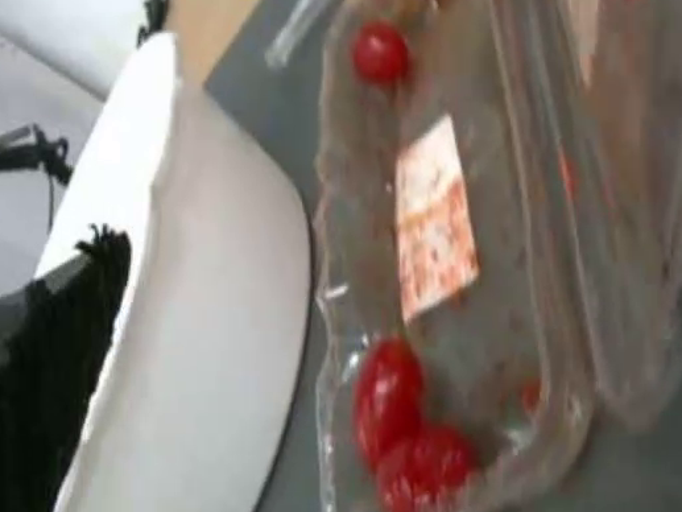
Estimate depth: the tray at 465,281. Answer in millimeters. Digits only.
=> 232
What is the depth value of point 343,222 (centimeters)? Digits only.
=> 28.3
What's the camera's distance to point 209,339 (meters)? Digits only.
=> 0.270
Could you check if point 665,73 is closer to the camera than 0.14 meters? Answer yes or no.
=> No
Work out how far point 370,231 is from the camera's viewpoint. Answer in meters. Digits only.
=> 0.278
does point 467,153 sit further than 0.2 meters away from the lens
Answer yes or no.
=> Yes
